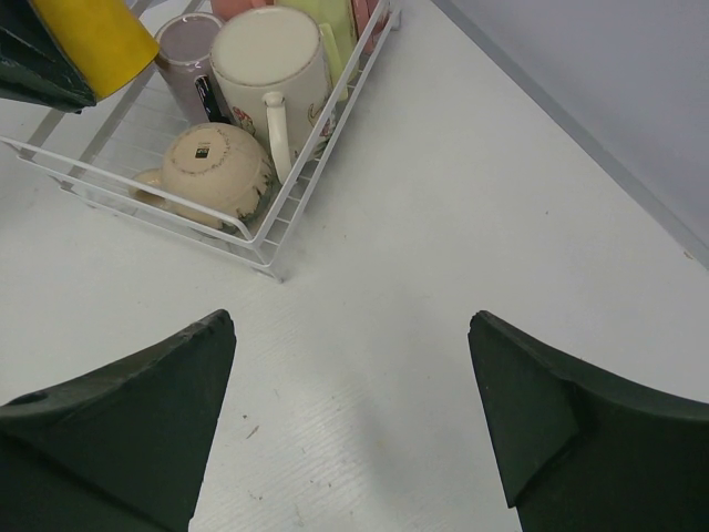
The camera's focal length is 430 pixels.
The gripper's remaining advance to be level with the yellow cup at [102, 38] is 27.4 cm.
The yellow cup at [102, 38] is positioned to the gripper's left.
